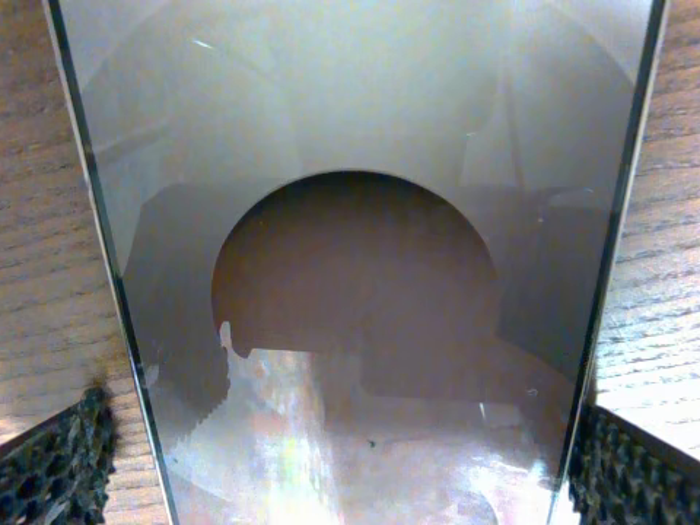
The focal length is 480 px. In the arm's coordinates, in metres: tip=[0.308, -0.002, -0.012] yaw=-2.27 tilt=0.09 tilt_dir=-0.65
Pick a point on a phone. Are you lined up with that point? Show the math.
Phone: at (358, 158)
Spot straight below the gripper: (349, 430)
Error right in the image ≈ 0.001 m
Error up in the image ≈ 0.056 m
Image right, in the arm's axes = (cos(yaw), sin(yaw)) = (cos(-2.27), sin(-2.27)) = (-0.644, -0.765)
Image up, in the arm's axes = (-sin(yaw), cos(yaw)) = (0.765, -0.644)
Move = error right · image right + error up · image up = 0.001 · (-0.644, -0.765) + 0.056 · (0.765, -0.644) = (0.042, -0.037) m
Target = tip + move = (0.308, -0.002) + (0.042, -0.037) = (0.350, -0.039) m
Distance to move = √(0.042² + (-0.037)²) = 0.056 m
Lined up (within 0.02 m)? 0.056 ≥ 0.02, so no
